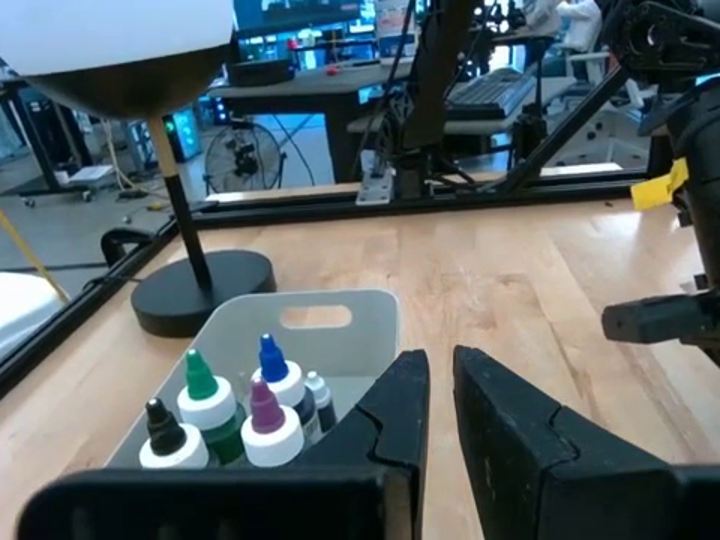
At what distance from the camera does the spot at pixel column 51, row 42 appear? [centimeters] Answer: 36.9 cm
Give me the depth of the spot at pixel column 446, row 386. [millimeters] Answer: 386 mm
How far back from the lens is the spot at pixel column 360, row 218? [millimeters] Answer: 743 mm
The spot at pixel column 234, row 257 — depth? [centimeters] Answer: 59.9 cm
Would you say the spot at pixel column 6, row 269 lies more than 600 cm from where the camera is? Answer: no
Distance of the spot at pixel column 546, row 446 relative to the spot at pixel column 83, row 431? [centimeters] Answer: 42.6 cm
